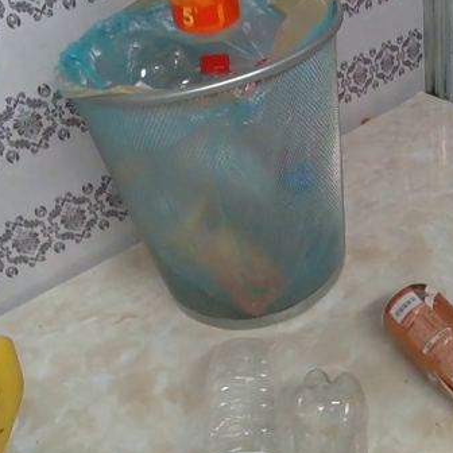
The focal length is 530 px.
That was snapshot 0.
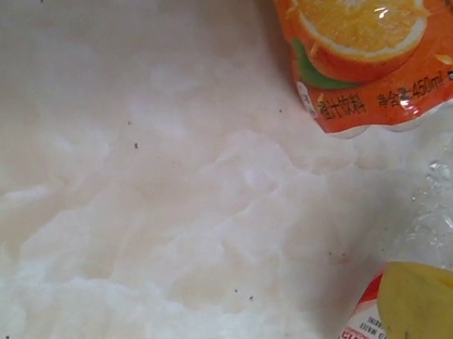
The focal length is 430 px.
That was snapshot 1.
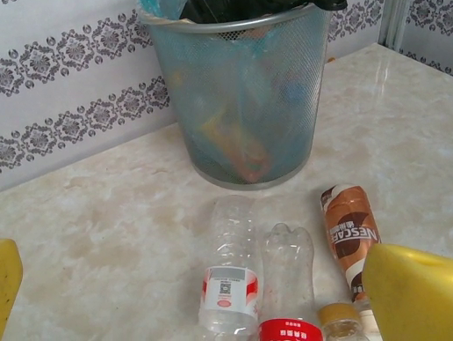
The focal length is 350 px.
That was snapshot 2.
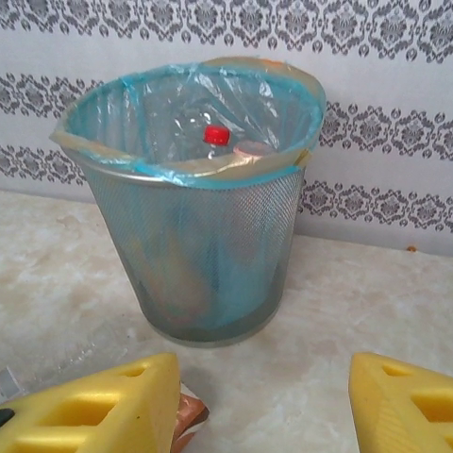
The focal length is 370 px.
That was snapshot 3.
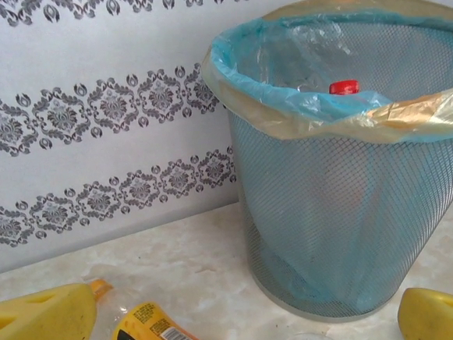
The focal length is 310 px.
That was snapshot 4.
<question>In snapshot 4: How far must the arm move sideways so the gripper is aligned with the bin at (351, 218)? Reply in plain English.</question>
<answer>Approximately 8.7 centimetres right.</answer>
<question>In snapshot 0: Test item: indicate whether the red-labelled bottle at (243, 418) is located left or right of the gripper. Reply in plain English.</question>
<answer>From what I can see, left.</answer>
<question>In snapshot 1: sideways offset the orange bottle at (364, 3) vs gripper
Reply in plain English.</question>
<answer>Close to 5.9 centimetres right.</answer>
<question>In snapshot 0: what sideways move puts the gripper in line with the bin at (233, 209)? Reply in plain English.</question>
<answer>Around 2.9 centimetres left.</answer>
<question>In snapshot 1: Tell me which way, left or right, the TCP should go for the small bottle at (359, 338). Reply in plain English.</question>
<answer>Pretty sure it's right.</answer>
